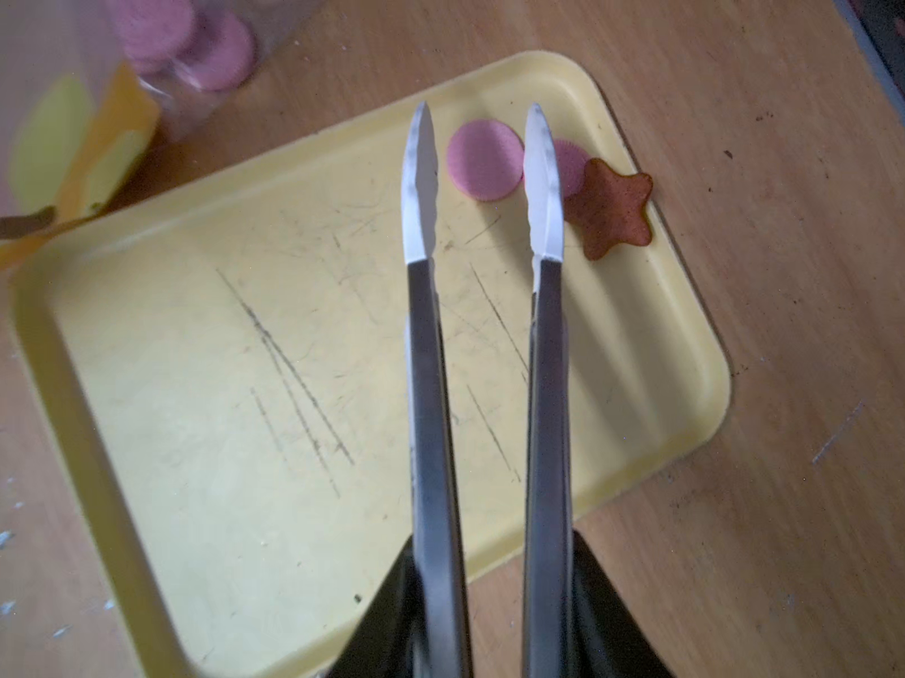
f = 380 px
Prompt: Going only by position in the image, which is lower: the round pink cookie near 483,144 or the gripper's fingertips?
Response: The gripper's fingertips

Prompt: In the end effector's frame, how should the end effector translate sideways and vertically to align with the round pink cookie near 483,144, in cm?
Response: 0.2 cm left, 8.2 cm up

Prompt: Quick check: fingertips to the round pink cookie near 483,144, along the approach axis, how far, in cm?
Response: 17.2 cm

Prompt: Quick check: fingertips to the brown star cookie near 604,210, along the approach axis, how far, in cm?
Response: 14.8 cm

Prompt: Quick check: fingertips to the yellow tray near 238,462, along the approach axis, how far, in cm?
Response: 7.6 cm

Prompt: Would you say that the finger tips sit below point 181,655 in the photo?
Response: No

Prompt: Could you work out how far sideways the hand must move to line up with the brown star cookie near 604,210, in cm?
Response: 6.2 cm right

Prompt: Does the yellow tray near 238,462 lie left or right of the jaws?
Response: Left

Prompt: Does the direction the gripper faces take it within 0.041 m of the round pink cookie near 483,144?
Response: No

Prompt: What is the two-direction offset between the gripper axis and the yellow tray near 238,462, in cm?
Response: 12.1 cm left, 4.7 cm down

